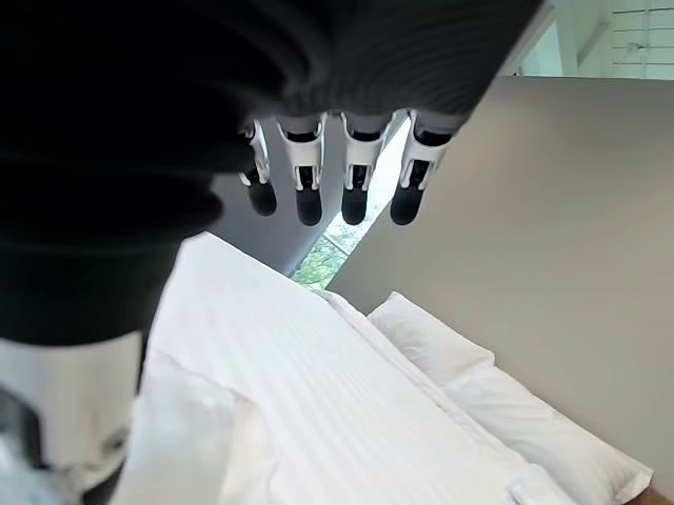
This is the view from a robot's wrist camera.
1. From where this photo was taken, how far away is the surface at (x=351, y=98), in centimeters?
6.8 cm
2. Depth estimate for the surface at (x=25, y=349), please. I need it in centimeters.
5.8 cm
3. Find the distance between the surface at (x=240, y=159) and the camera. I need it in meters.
0.061 m
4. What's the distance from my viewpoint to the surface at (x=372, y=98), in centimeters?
6.8 cm
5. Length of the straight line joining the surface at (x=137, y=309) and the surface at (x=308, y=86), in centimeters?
5.3 cm
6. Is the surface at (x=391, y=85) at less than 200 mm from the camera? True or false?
true
